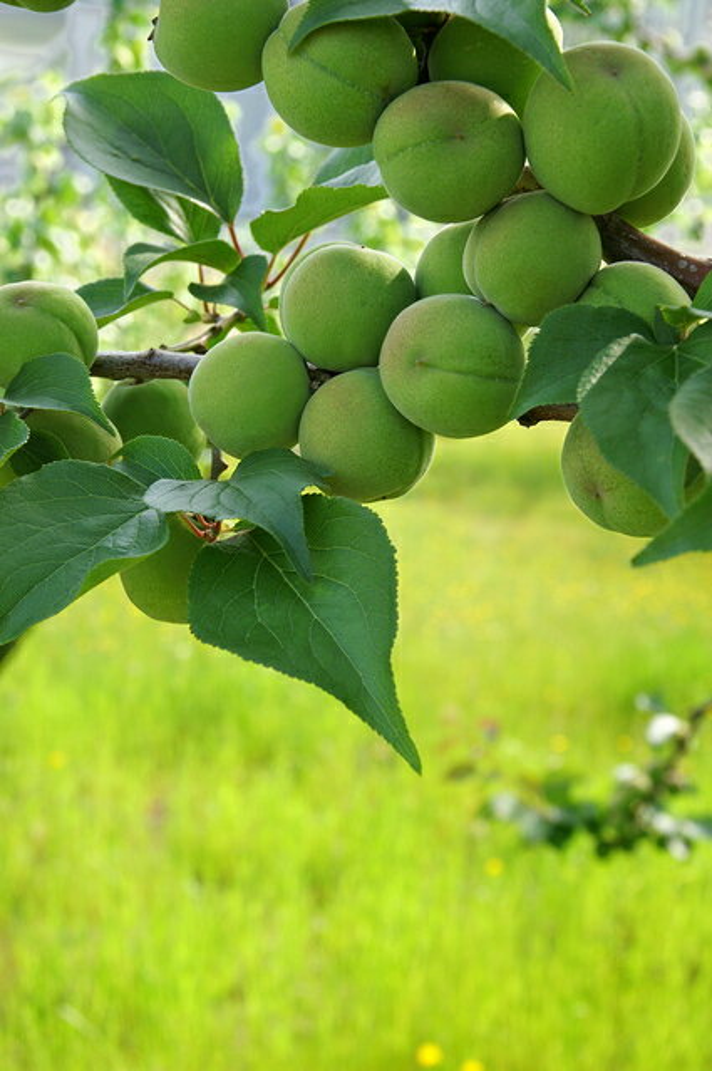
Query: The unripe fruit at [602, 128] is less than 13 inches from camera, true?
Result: Nope.
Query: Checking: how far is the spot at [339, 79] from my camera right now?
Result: About 18.3 inches.
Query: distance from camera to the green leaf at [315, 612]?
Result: About 17.3 inches.
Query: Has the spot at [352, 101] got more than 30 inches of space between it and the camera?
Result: Nope.
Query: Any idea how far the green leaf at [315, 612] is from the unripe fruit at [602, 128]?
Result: About 5.4 inches.
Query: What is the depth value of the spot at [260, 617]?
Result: About 17.4 inches.
